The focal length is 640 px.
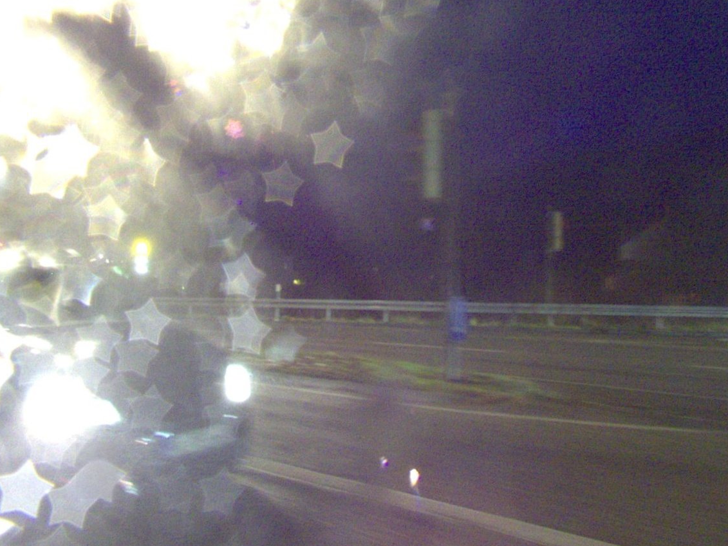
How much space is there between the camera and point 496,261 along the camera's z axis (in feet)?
86.0

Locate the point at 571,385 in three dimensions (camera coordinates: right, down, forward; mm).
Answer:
(2688, 1440, 8900)

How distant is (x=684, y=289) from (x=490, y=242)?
752 centimetres

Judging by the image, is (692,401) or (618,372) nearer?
(692,401)

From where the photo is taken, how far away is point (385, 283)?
24.8m

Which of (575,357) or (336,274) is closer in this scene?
(575,357)

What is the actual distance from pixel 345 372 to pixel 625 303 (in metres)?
16.8

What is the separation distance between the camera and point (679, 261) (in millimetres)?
26145

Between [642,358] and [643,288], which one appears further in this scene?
[643,288]

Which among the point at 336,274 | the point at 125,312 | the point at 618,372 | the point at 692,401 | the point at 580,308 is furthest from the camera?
the point at 336,274

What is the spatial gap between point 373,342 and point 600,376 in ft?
20.6

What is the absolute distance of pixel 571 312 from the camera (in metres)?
20.2

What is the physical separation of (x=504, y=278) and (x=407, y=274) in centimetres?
390

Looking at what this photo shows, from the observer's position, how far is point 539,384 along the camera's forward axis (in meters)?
8.57

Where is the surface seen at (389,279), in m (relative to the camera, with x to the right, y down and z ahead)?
(1.02, 0.25, 28.27)

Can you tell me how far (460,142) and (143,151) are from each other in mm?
6664

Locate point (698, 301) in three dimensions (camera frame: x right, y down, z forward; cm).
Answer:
(1119, 92, 2355)

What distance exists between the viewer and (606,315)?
2003cm

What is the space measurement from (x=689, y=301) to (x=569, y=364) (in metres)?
15.9

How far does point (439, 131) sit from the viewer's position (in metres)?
8.51

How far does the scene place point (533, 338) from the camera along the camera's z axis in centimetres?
1638

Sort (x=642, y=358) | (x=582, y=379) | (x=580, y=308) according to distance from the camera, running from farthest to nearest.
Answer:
(x=580, y=308)
(x=642, y=358)
(x=582, y=379)

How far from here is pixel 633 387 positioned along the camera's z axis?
28.8 feet
